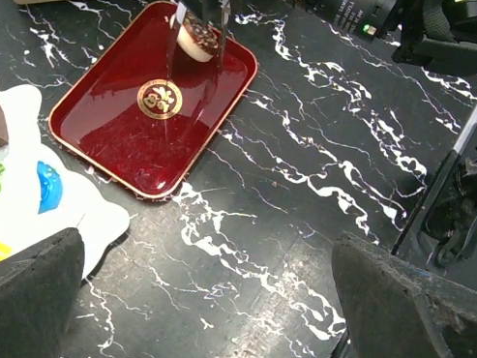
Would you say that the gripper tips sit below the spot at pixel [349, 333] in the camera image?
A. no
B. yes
A
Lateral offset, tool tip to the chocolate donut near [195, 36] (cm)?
1.8 centimetres to the left.
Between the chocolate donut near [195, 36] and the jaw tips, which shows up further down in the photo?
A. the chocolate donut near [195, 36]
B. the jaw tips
B
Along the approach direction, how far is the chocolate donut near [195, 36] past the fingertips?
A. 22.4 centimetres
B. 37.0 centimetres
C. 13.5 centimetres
B
